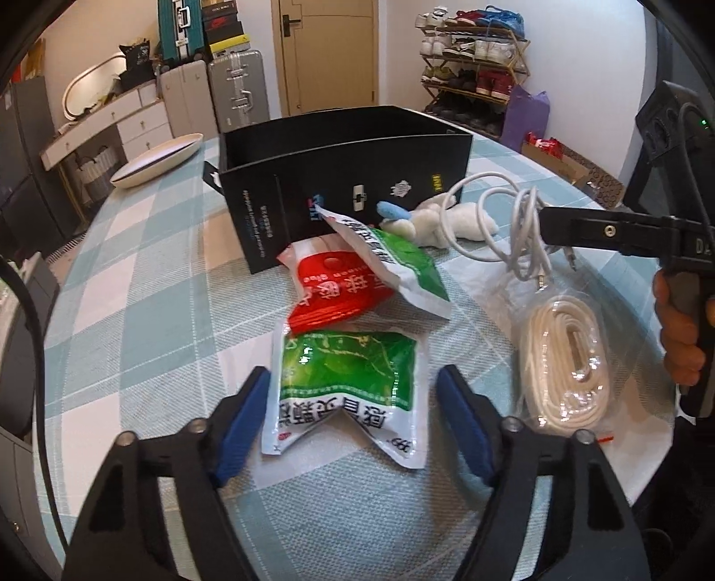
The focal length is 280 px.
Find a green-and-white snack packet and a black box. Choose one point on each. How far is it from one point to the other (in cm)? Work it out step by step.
Green-and-white snack packet: at (401, 265), depth ≈ 12.3 cm
Black box: at (284, 166), depth ≈ 13.3 cm
Gap across the image ≈ 8.2 cm
Depth gap = 13.3 − 12.3 = 1.0 cm
Distance = √(gap across the image² + depth gap²) = √(8.2² + 1.0²) = 8.3 cm
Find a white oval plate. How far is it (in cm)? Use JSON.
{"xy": [150, 170], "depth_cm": 30.7}
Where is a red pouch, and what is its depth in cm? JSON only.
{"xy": [338, 287], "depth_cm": 13.4}
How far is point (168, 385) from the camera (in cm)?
12.0
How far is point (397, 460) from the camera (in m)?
0.096
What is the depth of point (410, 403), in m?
0.112
